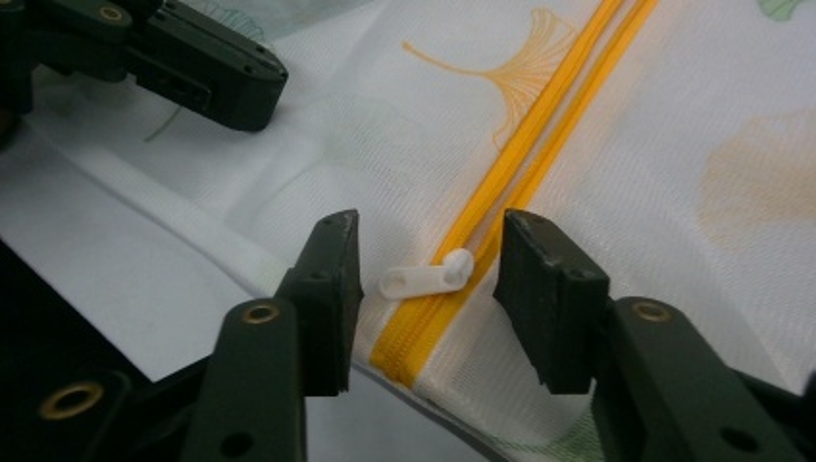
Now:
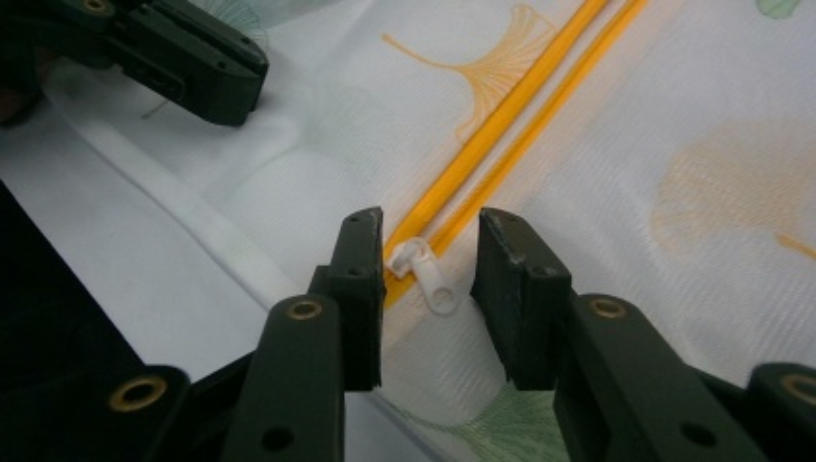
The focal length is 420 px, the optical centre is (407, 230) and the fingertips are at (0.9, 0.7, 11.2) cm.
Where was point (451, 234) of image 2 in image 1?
[497, 241]
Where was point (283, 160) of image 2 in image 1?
[306, 175]
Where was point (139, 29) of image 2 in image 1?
[159, 37]
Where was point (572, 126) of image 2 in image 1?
[604, 126]
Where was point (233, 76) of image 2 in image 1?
[260, 79]
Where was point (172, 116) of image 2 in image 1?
[179, 135]
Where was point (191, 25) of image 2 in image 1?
[209, 32]
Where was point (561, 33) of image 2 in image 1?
[581, 35]
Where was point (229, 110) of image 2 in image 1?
[252, 117]
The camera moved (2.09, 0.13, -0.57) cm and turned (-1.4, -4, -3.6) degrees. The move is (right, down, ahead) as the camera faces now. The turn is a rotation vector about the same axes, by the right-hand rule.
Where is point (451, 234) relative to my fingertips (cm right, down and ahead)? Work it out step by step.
In image 1: (497, 241)
Lens distortion: small
Without the rotation = (497, 241) rotated by (1.4, 4, 3.6) degrees = (528, 237)
Disparity in x = 528 - 451 = 77 px
Pixels from centre = 528 - 407 = 121 px
Depth = (focal length × move right - pixels from centre × move ahead) / disparity = (420 × 2.09 - 121 × (-0.57)) / 77 = (877.8 - (-68.97)) / 77 = 946.77 / 77 = 12.3 cm
Right of the camera = (x - centre x) × depth / focal length = (451 - 407) × 12.3 / 420 = 1.3 cm
Down from the camera = (y - centre y) × depth / focal length = (234 - 230) × 12.3 / 420 = 0.1 cm
From the fingertips = (right, down, depth) - fingertips = (1.3, 0.1, 12.3) - (0.9, 0.7, 11.2) = (0.4, -0.6, 1.1) cm
Between the fingers? maybe
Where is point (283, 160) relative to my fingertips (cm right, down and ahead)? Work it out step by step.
In image 1: (306, 175)
Lens distortion: small
Without the rotation = (306, 175) rotated by (1.4, 4, 3.6) degrees = (340, 160)
Disparity in x = 340 - 283 = 57 px
Pixels from centre = 340 - 407 = -67 px
Depth = (focal length × move right - pixels from centre × move ahead) / disparity = (420 × 2.09 - (-67) × (-0.57)) / 57 = (877.8 - 38.19) / 57 = 839.61 / 57 = 14.7 cm
Right of the camera = (x - centre x) × depth / focal length = (283 - 407) × 14.7 / 420 = -4.3 cm
Down from the camera = (y - centre y) × depth / focal length = (160 - 230) × 14.7 / 420 = -2.5 cm
From the fingertips = (right, down, depth) - fingertips = (-4.3, -2.5, 14.7) - (0.9, 0.7, 11.2) = (-5.2, -3.2, 3.5) cm
Between the fingers? no
